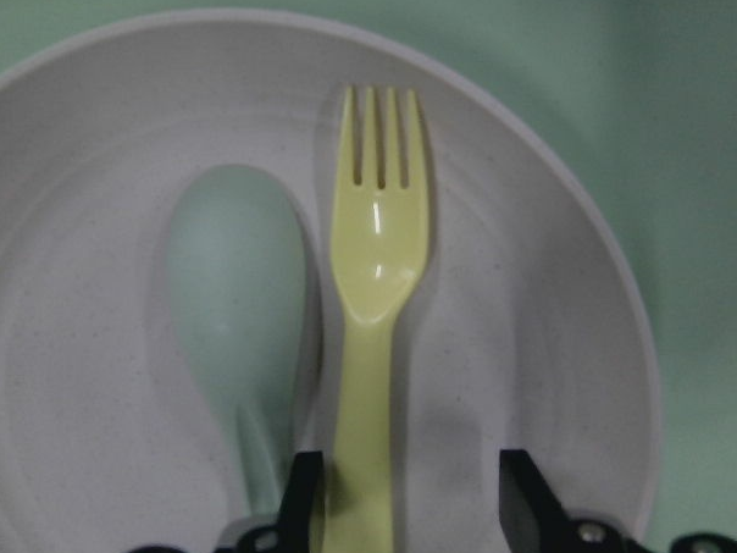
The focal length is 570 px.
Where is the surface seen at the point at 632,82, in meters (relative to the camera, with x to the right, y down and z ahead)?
(0.070, -0.051, 0.150)

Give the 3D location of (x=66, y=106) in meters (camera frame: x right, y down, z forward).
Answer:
(-0.073, -0.041, 0.136)

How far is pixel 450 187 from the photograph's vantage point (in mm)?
152

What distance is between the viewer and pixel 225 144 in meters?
0.15

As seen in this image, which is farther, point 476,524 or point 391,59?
point 476,524

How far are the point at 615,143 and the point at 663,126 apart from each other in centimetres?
1.3

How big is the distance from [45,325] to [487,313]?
0.12 m

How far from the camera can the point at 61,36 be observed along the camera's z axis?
151mm

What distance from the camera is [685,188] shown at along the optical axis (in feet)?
0.50

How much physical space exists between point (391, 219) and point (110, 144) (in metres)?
0.07

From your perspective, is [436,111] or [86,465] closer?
[436,111]

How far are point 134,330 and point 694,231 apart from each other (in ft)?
0.52

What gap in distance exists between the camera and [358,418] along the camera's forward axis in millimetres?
157

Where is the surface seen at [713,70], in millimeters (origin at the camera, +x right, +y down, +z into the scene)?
(91, -55, 149)

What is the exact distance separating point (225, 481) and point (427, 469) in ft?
0.19

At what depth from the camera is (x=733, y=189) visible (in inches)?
6.03

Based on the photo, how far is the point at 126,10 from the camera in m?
0.15

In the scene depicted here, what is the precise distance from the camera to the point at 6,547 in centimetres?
16.8

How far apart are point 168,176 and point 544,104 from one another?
102mm

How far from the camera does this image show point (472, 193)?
0.494ft
